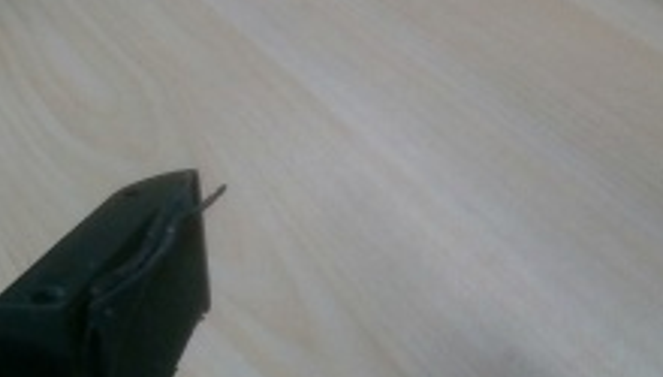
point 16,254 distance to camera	18.9 cm
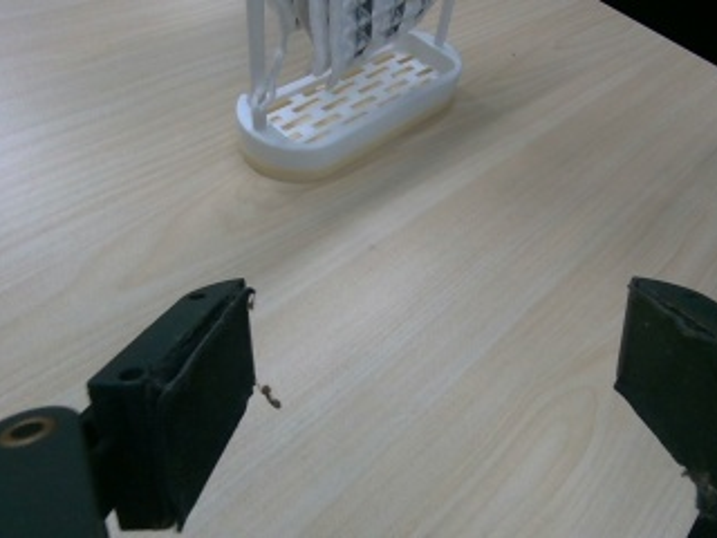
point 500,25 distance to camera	42.0 cm
